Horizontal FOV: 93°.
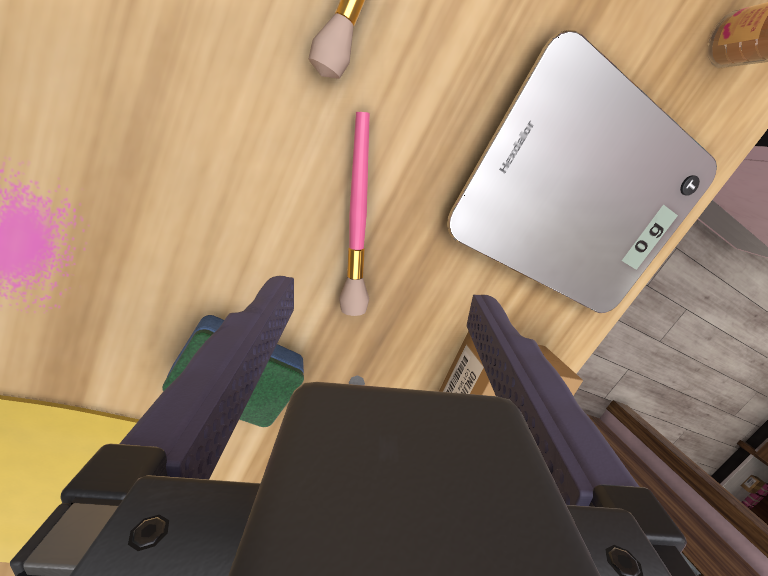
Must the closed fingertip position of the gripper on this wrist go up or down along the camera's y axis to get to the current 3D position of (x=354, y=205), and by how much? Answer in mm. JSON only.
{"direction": "up", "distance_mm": 69}

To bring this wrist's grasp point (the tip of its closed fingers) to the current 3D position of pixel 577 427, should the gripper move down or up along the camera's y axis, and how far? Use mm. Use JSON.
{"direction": "down", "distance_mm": 29}

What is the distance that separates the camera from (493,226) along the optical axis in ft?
1.005

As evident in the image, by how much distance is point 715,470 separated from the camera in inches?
95.90

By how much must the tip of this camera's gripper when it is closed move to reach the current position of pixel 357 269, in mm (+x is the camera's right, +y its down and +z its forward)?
(-21, -21, 127)

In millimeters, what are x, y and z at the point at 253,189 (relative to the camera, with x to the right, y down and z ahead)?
(-97, -73, 270)

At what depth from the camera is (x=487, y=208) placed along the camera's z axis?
11.74 inches

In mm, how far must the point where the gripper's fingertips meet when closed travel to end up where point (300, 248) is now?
149

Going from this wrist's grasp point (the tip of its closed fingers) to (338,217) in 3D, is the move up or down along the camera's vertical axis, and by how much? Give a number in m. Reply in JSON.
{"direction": "up", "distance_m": 0.063}

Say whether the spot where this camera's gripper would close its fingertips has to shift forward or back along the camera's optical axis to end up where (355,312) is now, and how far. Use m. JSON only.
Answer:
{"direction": "forward", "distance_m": 0.136}

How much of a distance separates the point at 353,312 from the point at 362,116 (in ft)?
0.489

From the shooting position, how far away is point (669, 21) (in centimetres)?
28.7

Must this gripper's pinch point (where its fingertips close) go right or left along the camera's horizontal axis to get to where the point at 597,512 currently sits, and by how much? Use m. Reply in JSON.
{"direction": "right", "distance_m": 0.036}

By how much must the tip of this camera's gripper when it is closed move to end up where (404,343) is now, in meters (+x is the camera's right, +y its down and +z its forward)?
(0.021, 0.048, 0.189)

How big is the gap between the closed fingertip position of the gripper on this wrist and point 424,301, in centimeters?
17.9

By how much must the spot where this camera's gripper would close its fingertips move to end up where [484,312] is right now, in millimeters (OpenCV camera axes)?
(42, 4, -19)

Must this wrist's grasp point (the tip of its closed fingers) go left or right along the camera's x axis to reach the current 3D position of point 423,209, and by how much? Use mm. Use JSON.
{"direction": "right", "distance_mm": 34}

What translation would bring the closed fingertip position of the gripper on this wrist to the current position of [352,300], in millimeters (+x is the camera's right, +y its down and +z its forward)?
(-25, 4, 131)
